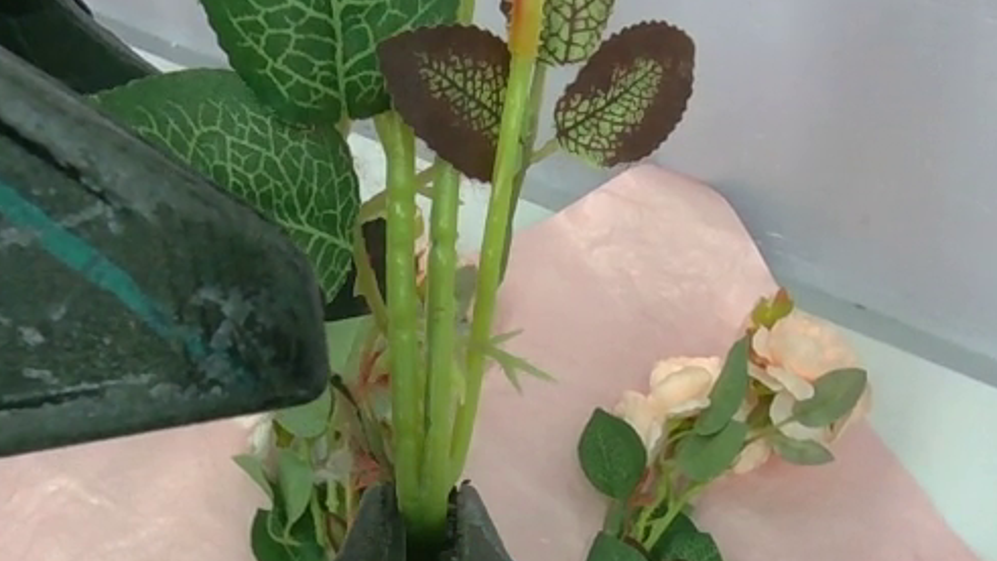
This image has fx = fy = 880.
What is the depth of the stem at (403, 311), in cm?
12.2
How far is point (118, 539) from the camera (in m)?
0.46
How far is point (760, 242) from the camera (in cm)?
55.1
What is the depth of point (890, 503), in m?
0.46
